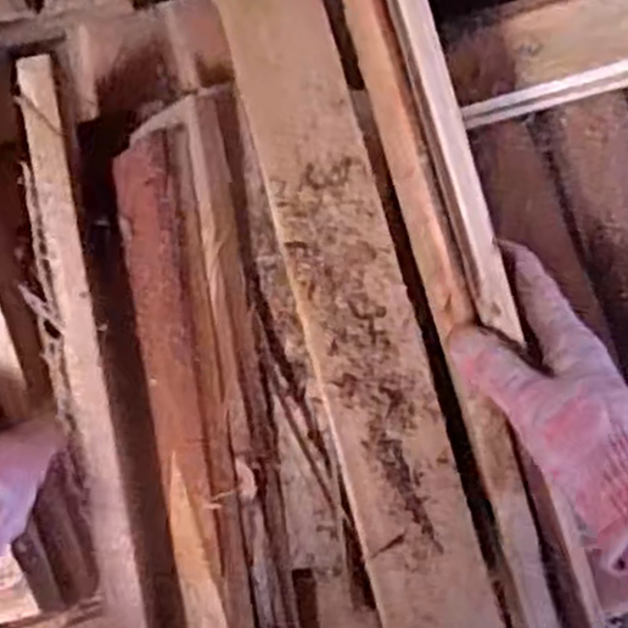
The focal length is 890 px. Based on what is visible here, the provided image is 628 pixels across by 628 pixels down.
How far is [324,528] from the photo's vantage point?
0.512 meters

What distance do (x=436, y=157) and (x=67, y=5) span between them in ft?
0.962

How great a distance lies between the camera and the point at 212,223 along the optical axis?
539 millimetres

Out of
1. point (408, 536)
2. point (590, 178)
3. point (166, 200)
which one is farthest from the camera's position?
point (590, 178)

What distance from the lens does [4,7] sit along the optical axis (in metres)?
0.620

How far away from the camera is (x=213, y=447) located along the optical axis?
1.654ft

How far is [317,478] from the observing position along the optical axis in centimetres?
51.5

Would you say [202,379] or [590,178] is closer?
[202,379]

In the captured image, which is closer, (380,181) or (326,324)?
(326,324)

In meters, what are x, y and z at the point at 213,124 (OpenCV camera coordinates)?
(-0.061, -0.115, 0.558)

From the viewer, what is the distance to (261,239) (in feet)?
1.831

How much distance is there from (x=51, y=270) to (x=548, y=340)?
0.922 ft

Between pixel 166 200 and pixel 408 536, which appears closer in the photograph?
pixel 408 536

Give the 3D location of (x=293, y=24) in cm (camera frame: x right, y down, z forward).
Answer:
(-1.1, -17.4, 55.2)

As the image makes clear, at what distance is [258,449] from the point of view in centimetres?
51.3

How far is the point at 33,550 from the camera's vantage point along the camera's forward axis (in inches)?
20.10

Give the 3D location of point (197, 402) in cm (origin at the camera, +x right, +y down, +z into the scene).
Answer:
(-6.6, 5.1, 50.8)

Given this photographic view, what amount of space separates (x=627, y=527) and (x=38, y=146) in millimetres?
389

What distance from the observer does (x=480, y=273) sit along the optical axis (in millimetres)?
488

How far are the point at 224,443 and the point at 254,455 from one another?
0.74 inches

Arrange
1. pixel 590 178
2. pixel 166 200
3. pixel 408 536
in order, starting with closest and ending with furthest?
pixel 408 536
pixel 166 200
pixel 590 178

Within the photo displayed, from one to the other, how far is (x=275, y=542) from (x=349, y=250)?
0.570 feet

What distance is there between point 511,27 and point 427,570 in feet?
1.212
